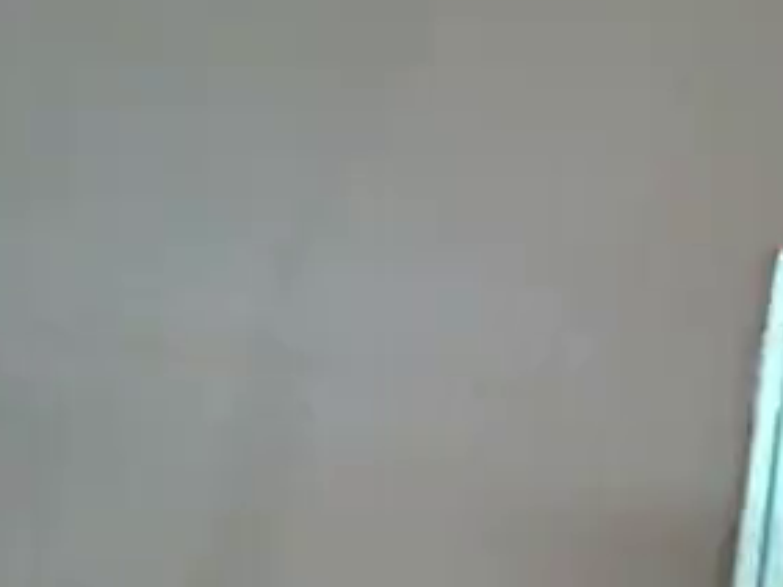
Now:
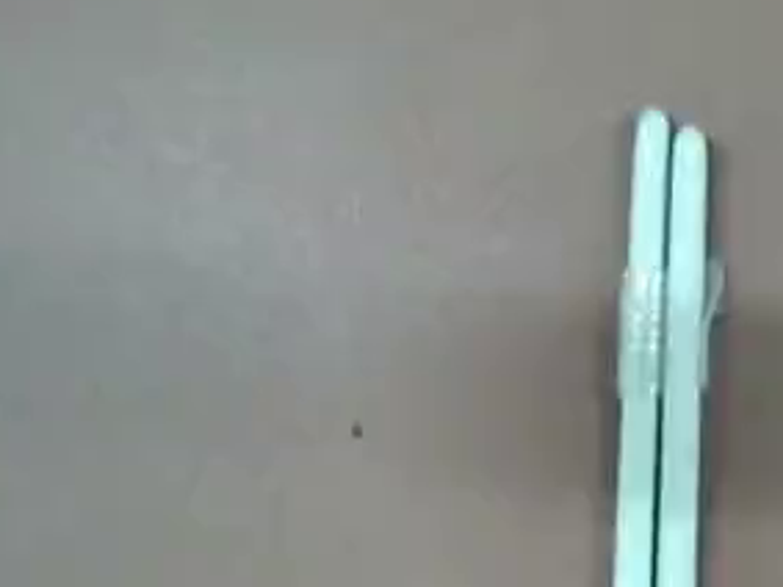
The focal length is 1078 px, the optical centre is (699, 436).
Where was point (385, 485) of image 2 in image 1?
[593, 472]
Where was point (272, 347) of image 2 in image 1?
[533, 381]
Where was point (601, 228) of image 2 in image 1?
[740, 326]
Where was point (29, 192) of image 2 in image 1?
[397, 276]
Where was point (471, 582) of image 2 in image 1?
[640, 537]
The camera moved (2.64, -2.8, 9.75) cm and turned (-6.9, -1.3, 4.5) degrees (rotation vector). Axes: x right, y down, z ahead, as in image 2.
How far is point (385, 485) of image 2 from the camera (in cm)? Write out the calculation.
Same point in image 1: (593, 472)
Lens distortion: small
Corrected for the turn = (593, 472) rotated by (6.9, 1.3, -4.5) degrees = (615, 349)
Parallax in x = 615 - 385 = 230 px
Pixels from centre = 615 - 699 = -84 px
Depth = (focal length * move right - pixels from centre * move ahead) / parallax = (1078 * 2.64 - (-84) * 9.75) / 230 = (2845.92 - (-819)) / 230 = 3664.92 / 230 = 15.9 cm
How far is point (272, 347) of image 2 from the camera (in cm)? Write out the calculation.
Same point in image 1: (533, 381)
Lens distortion: small
Corrected for the turn = (533, 381) rotated by (6.9, 1.3, -4.5) degrees = (547, 262)
Parallax in x = 547 - 272 = 275 px
Pixels from centre = 547 - 699 = -152 px
Depth = (focal length * move right - pixels from centre * move ahead) / parallax = (1078 * 2.64 - (-152) * 9.75) / 275 = (2845.92 - (-1482)) / 275 = 4327.92 / 275 = 15.7 cm
